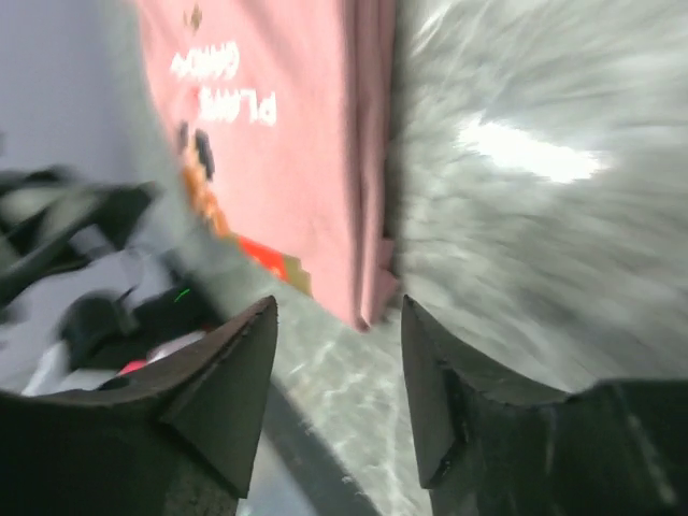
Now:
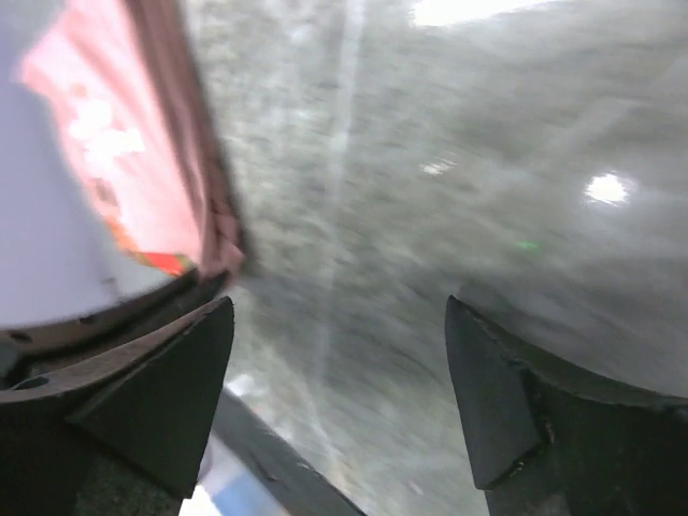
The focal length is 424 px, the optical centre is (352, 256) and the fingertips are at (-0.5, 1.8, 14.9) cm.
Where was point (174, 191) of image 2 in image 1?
[316, 191]
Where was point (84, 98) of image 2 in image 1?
[203, 28]
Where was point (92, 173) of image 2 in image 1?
[191, 130]
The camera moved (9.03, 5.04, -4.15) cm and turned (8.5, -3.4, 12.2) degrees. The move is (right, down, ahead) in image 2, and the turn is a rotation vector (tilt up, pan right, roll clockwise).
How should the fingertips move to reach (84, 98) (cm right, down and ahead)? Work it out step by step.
In image 1: (203, 28)
Lens distortion: small
With the camera's turn undone = (203, 28) rotated by (-8.5, 3.4, -12.2) degrees = (204, 137)
Parallax in x = 204 - 84 = 120 px
Pixels from centre = 204 - 352 = -148 px
Depth = (focal length · move right - pixels from centre · move ahead) / parallax = (424 · 9.03 - (-148) · (-4.15)) / 120 = (3828.72 - 614.2) / 120 = 3214.52 / 120 = 26.8 cm
Right of the camera ≈ -17.2 cm
Down from the camera ≈ -10.1 cm
Offset = (right, down, depth) - fingertips = (-17.2, -10.1, 26.8) - (-0.5, 1.8, 14.9) = (-16.7, -11.9, 11.9) cm
Between the fingers? no
